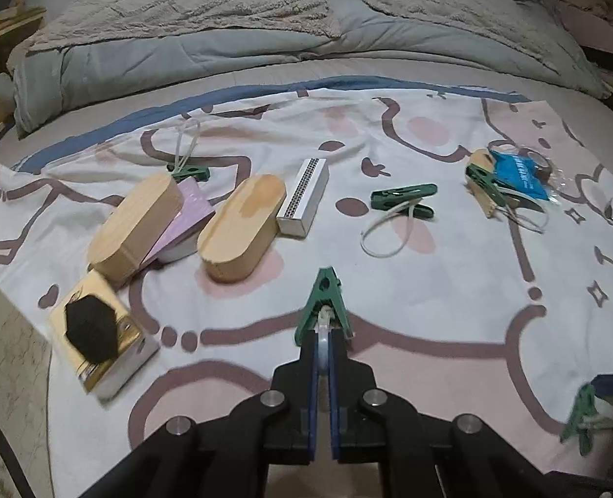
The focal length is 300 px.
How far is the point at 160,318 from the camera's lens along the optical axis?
0.174 metres

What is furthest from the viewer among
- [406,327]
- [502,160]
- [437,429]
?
[502,160]

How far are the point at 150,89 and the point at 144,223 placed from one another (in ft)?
1.512

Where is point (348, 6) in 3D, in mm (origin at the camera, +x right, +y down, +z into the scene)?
(89, -575, 533)

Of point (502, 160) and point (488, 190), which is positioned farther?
point (502, 160)

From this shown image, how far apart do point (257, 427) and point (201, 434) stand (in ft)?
0.052

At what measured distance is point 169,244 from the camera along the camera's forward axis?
0.198 m

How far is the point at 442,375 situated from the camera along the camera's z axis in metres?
0.146

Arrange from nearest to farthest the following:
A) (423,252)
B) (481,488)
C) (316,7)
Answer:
(481,488), (423,252), (316,7)

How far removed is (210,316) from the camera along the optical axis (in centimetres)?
17.6

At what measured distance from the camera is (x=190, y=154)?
26.9 centimetres

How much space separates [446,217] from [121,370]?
261mm

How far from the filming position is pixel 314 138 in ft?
0.933

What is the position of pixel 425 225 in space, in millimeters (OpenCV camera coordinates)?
(93, -19, 222)

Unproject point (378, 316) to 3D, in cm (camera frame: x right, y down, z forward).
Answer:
(4.3, 4.0, 17.4)

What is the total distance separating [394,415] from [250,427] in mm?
36

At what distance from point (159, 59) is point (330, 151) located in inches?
17.88

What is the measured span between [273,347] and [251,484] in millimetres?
118

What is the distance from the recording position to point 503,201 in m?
0.221

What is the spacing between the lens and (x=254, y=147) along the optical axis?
0.274m

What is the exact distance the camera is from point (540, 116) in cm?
36.7

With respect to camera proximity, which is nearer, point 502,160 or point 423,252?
point 423,252

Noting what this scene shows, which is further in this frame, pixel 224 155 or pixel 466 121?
pixel 466 121
